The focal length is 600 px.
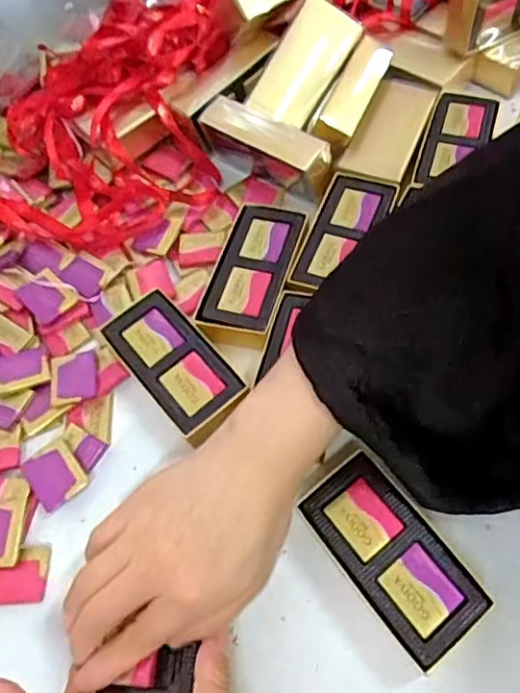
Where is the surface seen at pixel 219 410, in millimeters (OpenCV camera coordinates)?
(-25, 42, 403)

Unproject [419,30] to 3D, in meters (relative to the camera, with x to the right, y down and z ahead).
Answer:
(0.156, -0.310, 0.556)

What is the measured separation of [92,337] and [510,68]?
0.447m

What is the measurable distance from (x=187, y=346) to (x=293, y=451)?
0.459 ft

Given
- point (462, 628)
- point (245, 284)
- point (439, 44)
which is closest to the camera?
point (462, 628)

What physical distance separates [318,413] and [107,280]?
0.249m

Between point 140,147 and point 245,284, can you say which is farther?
point 140,147

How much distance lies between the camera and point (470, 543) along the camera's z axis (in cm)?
36.7

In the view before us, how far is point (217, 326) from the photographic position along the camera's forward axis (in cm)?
43.7

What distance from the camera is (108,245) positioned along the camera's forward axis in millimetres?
518

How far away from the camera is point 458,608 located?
1.079ft

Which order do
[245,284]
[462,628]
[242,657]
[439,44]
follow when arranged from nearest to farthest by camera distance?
[462,628], [242,657], [245,284], [439,44]

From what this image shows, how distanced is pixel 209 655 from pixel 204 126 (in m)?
0.394

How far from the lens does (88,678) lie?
0.341 metres

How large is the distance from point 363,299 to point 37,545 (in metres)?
0.264

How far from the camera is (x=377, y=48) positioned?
1.735ft

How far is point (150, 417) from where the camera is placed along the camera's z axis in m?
0.443

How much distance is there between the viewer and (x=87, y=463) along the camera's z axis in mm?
430

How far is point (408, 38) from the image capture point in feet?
1.847

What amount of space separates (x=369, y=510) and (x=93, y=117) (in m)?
0.407

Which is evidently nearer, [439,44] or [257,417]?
[257,417]

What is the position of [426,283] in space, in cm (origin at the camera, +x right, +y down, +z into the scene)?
(9.5, -3.6, 33.2)

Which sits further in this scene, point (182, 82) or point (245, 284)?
point (182, 82)
